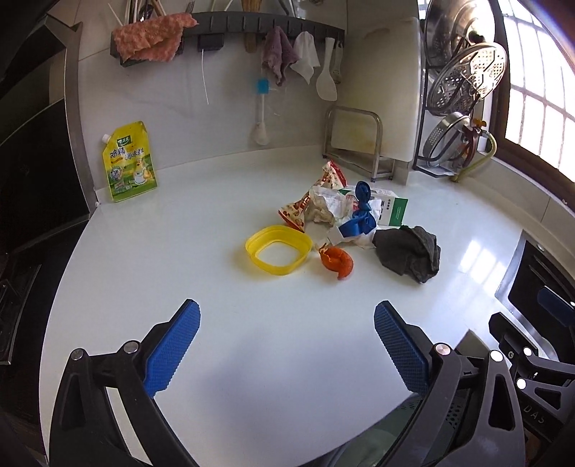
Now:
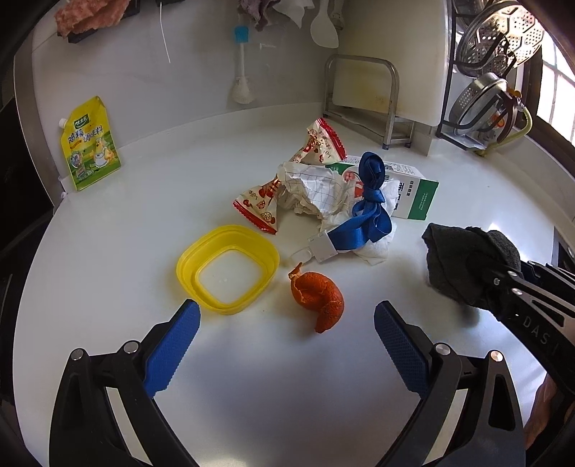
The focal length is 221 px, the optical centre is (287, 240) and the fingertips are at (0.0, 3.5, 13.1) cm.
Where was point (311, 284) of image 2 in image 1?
[333, 252]
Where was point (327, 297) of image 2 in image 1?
[343, 258]
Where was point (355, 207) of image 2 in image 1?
[353, 213]
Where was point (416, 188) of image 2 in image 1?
[392, 203]
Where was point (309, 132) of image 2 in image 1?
[324, 170]
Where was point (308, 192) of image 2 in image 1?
[327, 204]
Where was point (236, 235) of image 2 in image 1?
[279, 232]
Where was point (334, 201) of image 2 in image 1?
[341, 211]
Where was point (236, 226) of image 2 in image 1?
[280, 226]
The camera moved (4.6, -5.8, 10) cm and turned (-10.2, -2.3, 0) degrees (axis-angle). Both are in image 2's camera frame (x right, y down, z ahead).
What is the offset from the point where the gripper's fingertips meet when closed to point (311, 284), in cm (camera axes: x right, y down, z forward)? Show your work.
Match in image 1: (333, 252)
Lens distortion: small
With the camera's turn undone = (333, 252) rotated by (10.2, 2.3, 0) degrees = (343, 212)
Disparity in y = 212 - 284 = -72 px
Pixels from centre = 212 - 240 = -28 px
Depth = (focal length * move down - pixels from centre * move ahead) / disparity = (221 * (-5.8) - (-28) * 10) / (-72) = (-1281.8 - (-280)) / (-72) = -1001.8 / (-72) = 13.9 cm
Right of the camera = (x - centre x) * depth / focal length = (311 - 287) * 13.9 / 221 = 1.5 cm
Down from the camera = (y - centre y) * depth / focal length = (284 - 240) * 13.9 / 221 = 2.8 cm
Offset = (right, down, depth) - fingertips = (1.5, 2.8, 13.9) - (0.0, 3.5, 13.1) = (1.5, -0.7, 0.8) cm
If I closed now, would that point be between the fingertips? maybe
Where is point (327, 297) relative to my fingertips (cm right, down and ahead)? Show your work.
Match in image 1: (343, 258)
Lens distortion: small
With the camera's turn undone = (343, 258) rotated by (10.2, 2.3, 0) degrees = (353, 219)
Disparity in y = 219 - 297 = -78 px
Pixels from centre = 219 - 240 = -21 px
Depth = (focal length * move down - pixels from centre * move ahead) / disparity = (221 * (-5.8) - (-21) * 10) / (-78) = (-1281.8 - (-210)) / (-78) = -1071.8 / (-78) = 13.7 cm
Right of the camera ≈ 2.6 cm
Down from the camera ≈ 3.7 cm
Offset = (right, down, depth) - fingertips = (2.6, 3.7, 13.7) - (0.0, 3.5, 13.1) = (2.6, 0.2, 0.6) cm
If I closed now, would that point be between the fingertips? maybe
